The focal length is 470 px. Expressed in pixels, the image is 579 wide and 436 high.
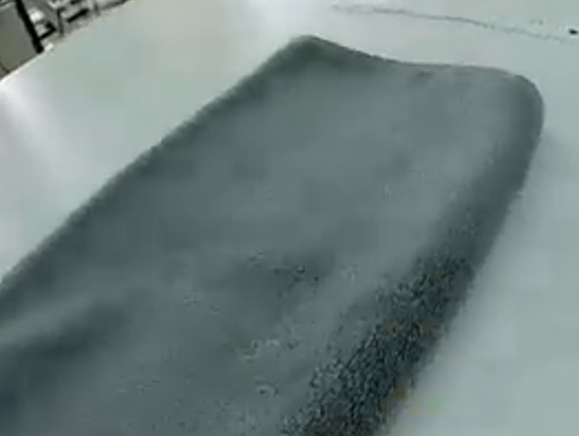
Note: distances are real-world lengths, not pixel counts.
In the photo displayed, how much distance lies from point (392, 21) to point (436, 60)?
9.6 cm

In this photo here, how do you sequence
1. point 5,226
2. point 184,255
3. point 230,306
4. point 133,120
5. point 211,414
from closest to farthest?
point 211,414 < point 230,306 < point 184,255 < point 5,226 < point 133,120

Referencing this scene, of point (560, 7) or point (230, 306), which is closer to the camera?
point (230, 306)

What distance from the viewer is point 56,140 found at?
1.169 ft

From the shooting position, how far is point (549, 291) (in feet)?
0.539

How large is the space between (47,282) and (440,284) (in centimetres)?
16.4

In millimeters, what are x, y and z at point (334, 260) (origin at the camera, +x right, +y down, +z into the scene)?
(17, 15, 170)

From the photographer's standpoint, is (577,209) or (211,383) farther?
(577,209)

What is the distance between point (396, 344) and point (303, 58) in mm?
200

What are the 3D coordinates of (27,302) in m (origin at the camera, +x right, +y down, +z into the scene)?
(-0.116, 0.035, 0.182)

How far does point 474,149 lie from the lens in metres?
0.194

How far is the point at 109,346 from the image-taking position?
16.1 cm

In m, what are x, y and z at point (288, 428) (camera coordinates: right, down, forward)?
(0.000, 0.060, 0.125)

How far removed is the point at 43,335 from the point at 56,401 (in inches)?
1.26

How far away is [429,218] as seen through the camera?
17.2 cm

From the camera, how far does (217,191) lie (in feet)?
0.706

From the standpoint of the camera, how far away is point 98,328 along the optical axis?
16.7cm

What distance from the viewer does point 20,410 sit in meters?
0.144

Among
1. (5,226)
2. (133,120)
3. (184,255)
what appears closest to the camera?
(184,255)

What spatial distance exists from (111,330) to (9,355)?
4.8 cm

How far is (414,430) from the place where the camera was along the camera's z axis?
0.451ft

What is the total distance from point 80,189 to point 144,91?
12.9cm

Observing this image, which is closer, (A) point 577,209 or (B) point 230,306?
(B) point 230,306
